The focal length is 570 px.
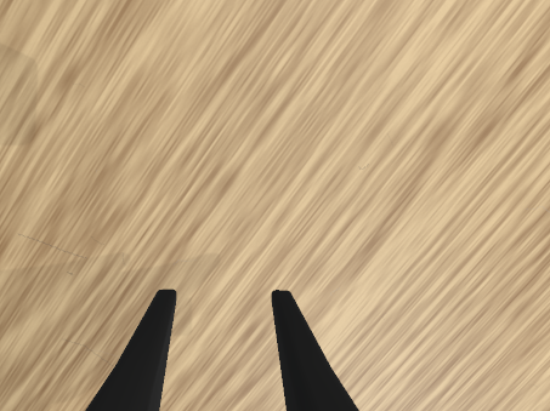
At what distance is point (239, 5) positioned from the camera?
0.652 feet

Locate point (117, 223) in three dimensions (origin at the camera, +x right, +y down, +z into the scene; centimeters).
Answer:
(-6.1, 0.7, 21.8)

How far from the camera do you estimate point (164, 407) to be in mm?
246

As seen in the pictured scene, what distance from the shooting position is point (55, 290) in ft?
0.735

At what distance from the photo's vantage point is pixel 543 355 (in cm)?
25.6

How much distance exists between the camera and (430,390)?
25.6cm

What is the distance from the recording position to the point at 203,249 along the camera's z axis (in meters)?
0.225

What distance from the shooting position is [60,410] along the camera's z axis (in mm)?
241

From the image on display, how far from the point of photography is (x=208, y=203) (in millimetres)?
219

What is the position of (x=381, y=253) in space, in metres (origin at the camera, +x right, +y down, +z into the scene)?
(0.043, 0.020, 0.233)

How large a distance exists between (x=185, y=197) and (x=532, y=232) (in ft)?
0.456

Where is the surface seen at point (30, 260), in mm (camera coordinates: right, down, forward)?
(-96, 21, 219)

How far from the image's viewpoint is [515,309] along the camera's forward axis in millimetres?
248
